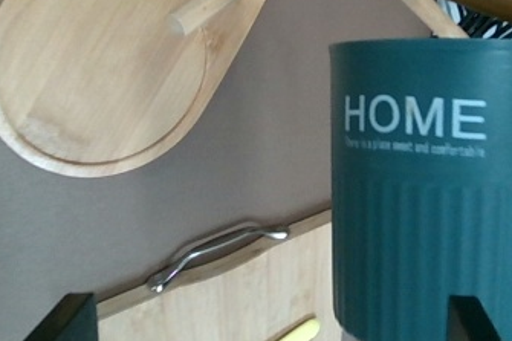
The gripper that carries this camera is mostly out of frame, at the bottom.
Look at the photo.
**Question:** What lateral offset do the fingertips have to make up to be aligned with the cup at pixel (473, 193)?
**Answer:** 0.06 m to the right

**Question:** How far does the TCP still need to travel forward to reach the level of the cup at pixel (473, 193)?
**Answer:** 0.01 m

